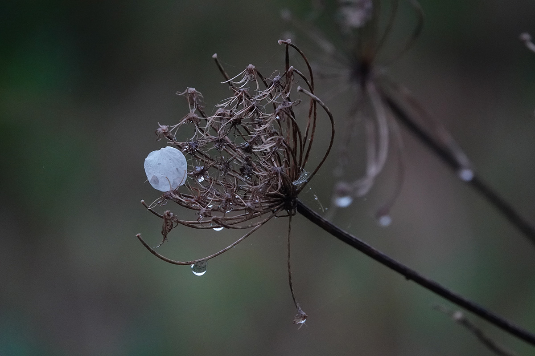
Whats the length of the dried flower head at pixel [244, 153]
Measure in meters. Reply in plain English.
Answer:
0.048 meters.
What is the distance between the small seed pod at pixel [166, 168] and the dried flower head at pixel [244, 153], measured point to point, in meters? Reply in plain English.
Answer:
Somewhere around 0.015 meters.
